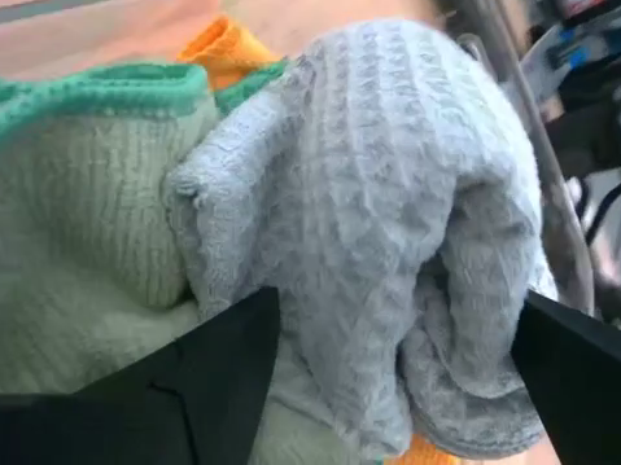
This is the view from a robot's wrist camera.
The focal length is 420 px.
Q1. Pick the grey towel at column 379, row 193 as your reference: is the finer-napped sage towel at column 55, row 245 to the left or to the right in the frame?
A1. left

Q2. For the gripper to back away from the grey towel at column 379, row 193, is the correct image-space direction up or down?
A2. down

